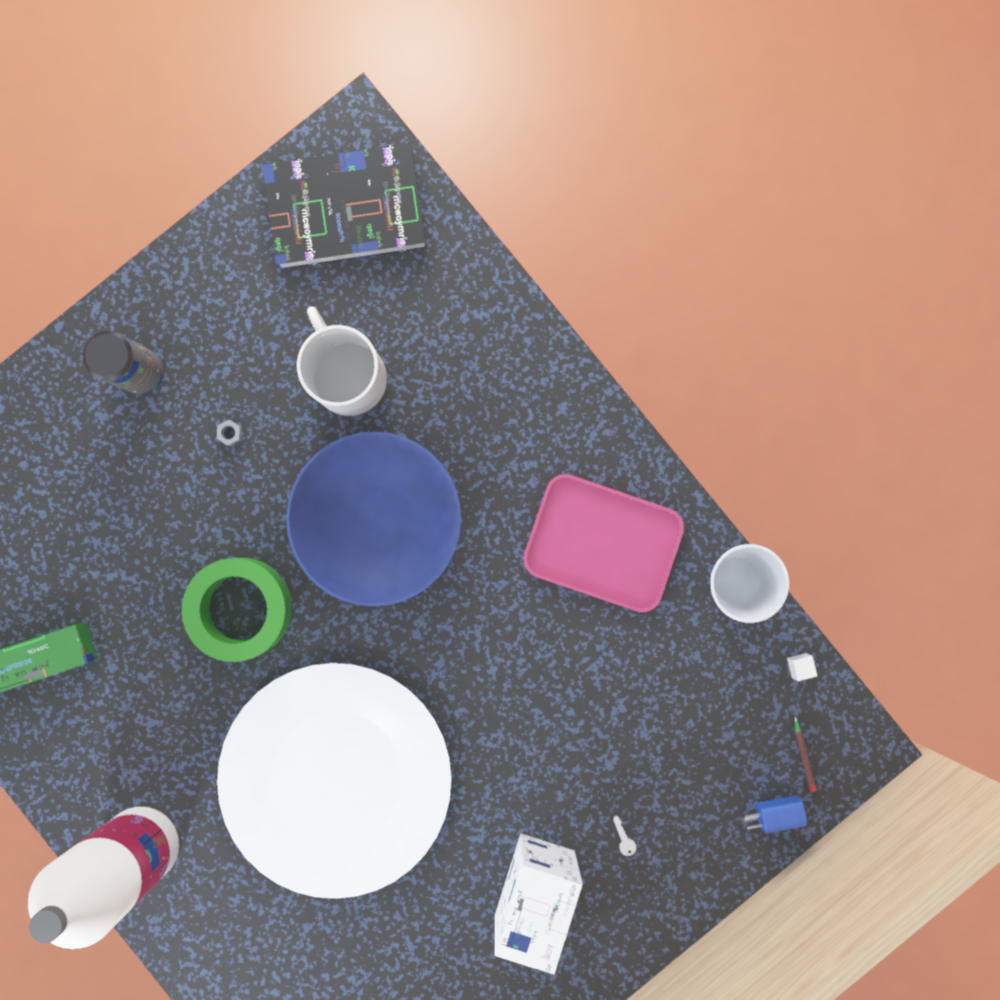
| the key located at (625, 841) / the bowl located at (373, 518) distance | 0.5 metres |
| distance between the box located at (537, 904) and point (369, 558) | 0.4 metres |
| est. distance the mug located at (341, 368) to point (159, 820) | 0.6 metres |
| Euclidean distance point (705, 345) to point (870, 255) | 0.3 metres |
